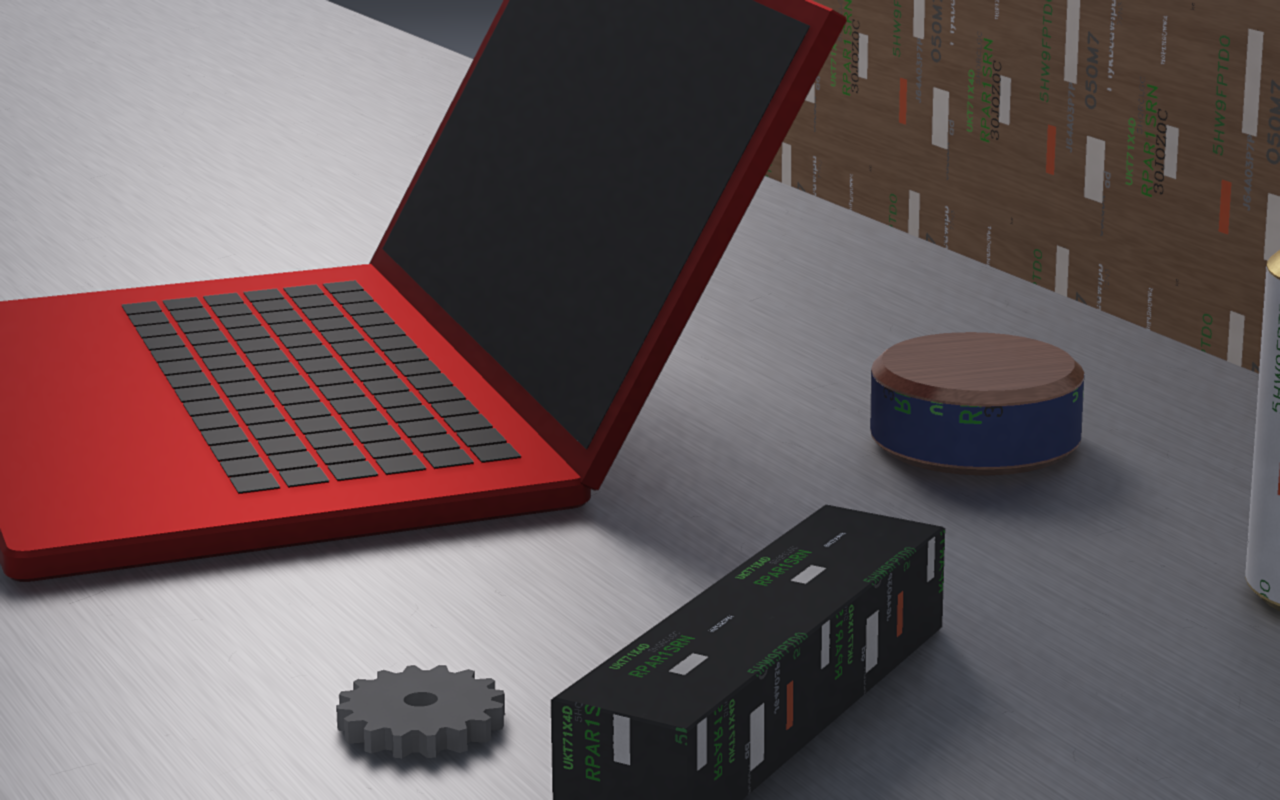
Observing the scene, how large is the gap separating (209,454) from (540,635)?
20.2 cm

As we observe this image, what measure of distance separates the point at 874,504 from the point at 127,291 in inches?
16.46

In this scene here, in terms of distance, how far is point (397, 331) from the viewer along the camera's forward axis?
1204mm

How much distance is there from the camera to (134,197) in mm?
1489

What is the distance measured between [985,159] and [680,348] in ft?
2.314

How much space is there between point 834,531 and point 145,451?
0.303 metres

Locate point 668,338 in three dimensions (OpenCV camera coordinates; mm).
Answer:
(11, -23, 1020)

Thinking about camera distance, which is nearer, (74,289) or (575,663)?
(575,663)

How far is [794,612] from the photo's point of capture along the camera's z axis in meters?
0.838

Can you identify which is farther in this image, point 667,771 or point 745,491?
point 745,491

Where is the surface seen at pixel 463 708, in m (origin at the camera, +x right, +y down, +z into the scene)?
(-0.055, 0.096, 0.844)

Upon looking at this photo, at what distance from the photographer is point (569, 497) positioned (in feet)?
3.365

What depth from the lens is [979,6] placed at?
6.075 feet

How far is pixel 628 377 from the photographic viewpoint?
1026 millimetres

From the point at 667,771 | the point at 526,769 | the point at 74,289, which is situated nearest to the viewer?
the point at 667,771

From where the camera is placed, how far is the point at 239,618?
93.2cm

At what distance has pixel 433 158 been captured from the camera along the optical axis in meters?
1.295
